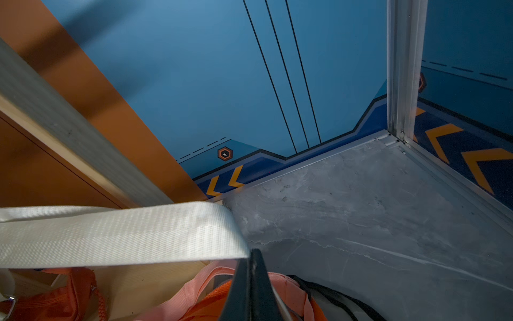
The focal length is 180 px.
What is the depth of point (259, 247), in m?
0.392
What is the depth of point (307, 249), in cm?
34.7
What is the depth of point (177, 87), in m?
0.408
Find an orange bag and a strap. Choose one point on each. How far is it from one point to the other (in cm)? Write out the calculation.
Orange bag: at (61, 304), depth ≈ 42.5 cm
Strap: at (191, 231), depth ≈ 10.8 cm
Gap in the image plane ≈ 50.1 cm
Depth gap = 42.5 - 10.8 = 31.7 cm
Distance = √(gap in the image plane² + depth gap²) = √(50.1² + 31.7²) = 59.3 cm
